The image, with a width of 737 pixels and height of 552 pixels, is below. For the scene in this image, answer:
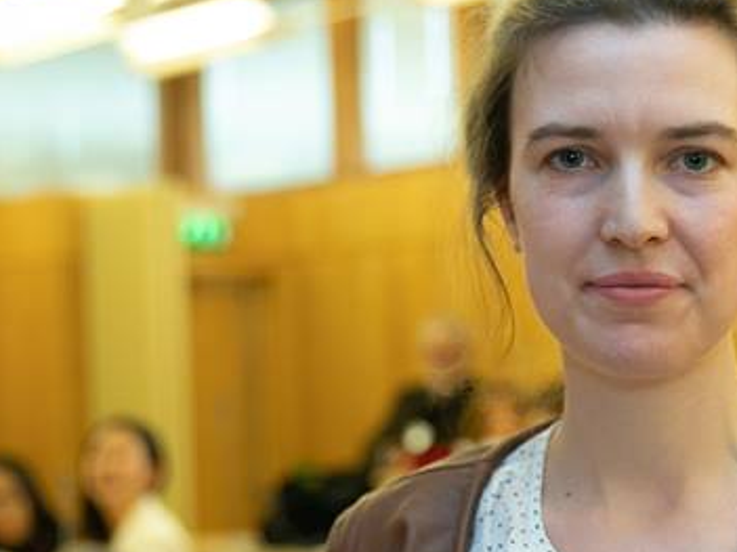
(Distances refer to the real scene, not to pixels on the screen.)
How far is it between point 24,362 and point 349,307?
2.12 meters

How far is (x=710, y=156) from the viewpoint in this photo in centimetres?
135

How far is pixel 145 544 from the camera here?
7426 millimetres

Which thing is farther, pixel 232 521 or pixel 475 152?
pixel 232 521

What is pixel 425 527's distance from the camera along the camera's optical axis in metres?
1.45

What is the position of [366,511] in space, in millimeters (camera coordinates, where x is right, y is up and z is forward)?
(-2, -171, 1483)

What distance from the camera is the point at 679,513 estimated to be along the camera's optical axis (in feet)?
4.59

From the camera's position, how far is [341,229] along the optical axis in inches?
535

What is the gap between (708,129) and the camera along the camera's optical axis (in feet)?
4.40

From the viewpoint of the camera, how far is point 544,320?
1377 mm

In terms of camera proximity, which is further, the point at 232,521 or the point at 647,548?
the point at 232,521

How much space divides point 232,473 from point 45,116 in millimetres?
2759

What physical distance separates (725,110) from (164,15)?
811 cm

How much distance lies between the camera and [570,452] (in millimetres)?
1443

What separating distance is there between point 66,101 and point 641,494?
1268 centimetres

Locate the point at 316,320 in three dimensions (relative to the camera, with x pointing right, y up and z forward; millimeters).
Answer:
(-350, -301, 13905)

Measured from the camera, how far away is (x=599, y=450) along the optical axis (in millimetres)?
1413

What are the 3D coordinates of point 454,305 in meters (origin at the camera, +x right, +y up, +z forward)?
(0.53, -0.18, 12.44)

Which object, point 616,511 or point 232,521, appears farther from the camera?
point 232,521

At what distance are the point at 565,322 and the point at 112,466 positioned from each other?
662 cm

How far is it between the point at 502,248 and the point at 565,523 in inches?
10.9
